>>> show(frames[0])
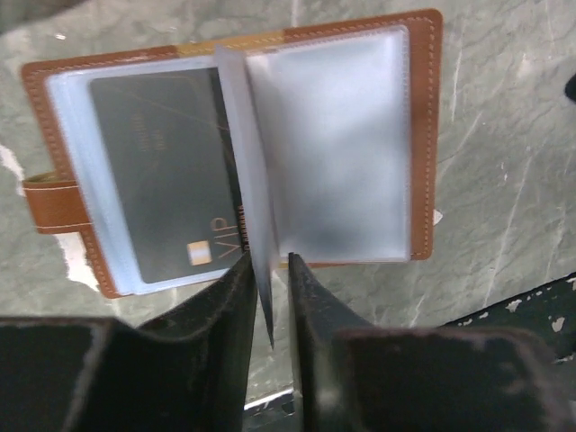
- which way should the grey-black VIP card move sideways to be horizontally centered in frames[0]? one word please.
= right
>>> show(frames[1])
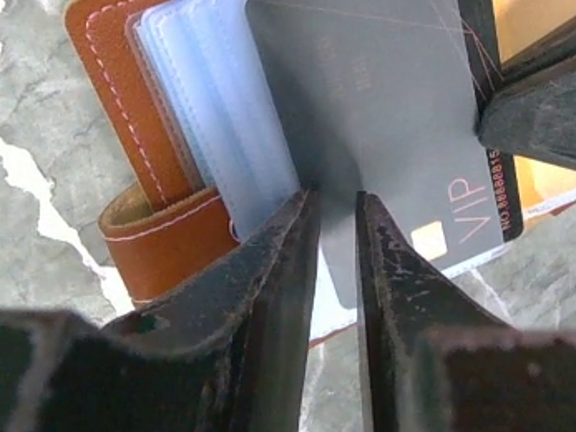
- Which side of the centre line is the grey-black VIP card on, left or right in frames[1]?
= right
